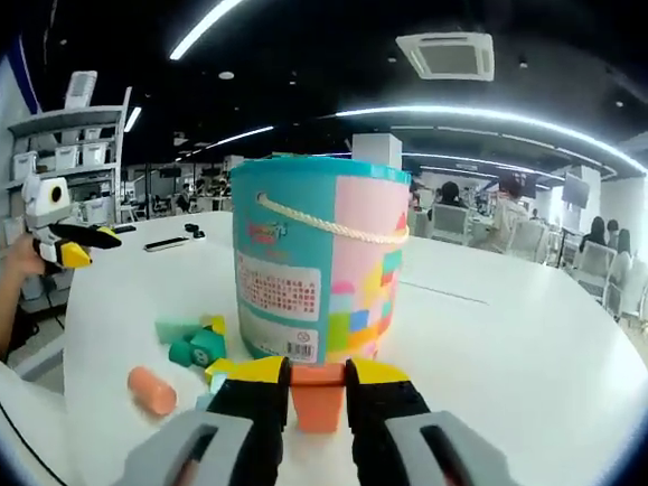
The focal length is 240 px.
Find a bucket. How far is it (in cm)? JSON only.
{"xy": [318, 260], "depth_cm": 18.4}
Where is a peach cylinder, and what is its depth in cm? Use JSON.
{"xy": [152, 389], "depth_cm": 13.7}
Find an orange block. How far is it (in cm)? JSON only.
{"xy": [318, 400], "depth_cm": 10.5}
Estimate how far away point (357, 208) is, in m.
0.175
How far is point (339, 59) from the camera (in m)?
2.199
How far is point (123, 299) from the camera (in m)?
0.325
